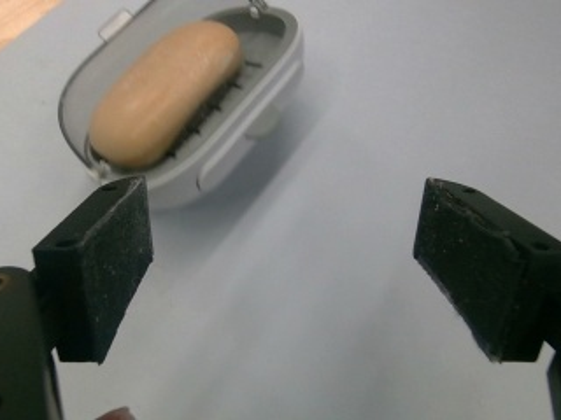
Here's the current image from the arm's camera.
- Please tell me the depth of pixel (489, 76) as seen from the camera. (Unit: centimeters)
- 25.4cm.
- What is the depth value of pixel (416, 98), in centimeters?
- 24.5cm.
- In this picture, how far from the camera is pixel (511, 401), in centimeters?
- 19.5cm.
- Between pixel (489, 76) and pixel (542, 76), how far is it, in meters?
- 0.035m.
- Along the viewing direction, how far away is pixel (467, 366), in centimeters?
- 19.8cm.
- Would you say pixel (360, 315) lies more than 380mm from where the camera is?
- No.
